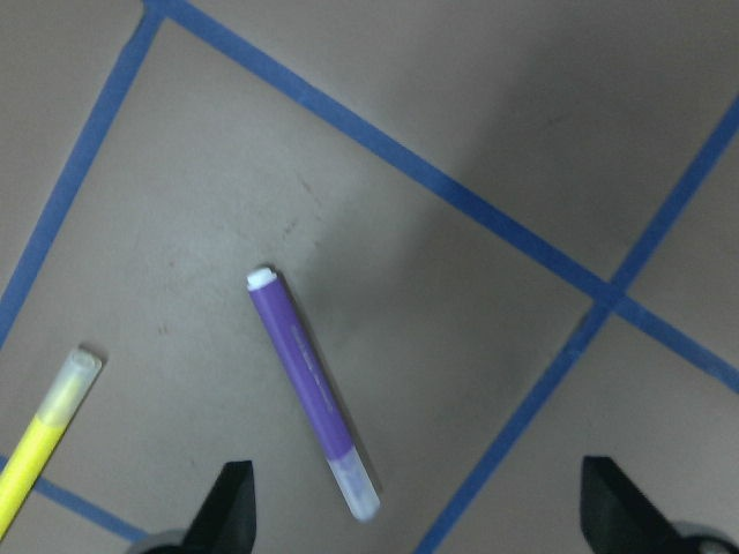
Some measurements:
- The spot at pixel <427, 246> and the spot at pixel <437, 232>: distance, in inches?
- The actual distance between the spot at pixel <427, 246> and the spot at pixel <437, 232> is close to 0.3in.
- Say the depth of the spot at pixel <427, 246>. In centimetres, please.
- In camera coordinates, the spot at pixel <427, 246> has a depth of 25.2cm.
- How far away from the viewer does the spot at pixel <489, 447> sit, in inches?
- In this image, the depth of the spot at pixel <489, 447> is roughly 10.9in.
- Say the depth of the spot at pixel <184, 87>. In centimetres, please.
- Seen from the camera, the spot at pixel <184, 87> lies at a depth of 23.6cm.
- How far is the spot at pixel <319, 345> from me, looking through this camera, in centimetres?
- The camera is separated from the spot at pixel <319, 345> by 26.4cm.
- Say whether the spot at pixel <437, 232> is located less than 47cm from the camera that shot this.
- Yes
